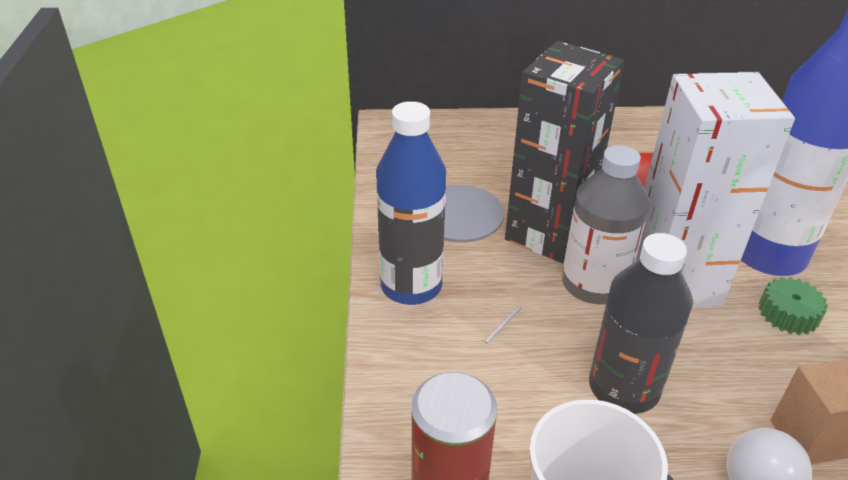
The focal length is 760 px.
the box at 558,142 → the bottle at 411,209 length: 0.15 meters
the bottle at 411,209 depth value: 0.64 meters
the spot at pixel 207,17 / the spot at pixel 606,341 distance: 2.69 meters
